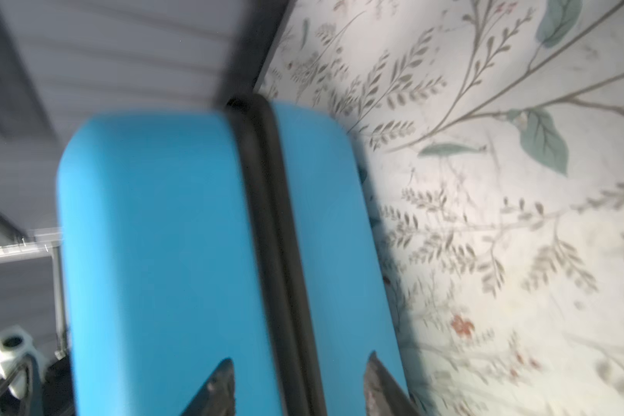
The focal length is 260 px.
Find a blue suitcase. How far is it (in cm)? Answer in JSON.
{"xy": [218, 243], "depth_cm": 13.9}
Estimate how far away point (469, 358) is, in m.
0.173
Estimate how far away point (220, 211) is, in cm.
14.2
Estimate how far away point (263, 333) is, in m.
0.139
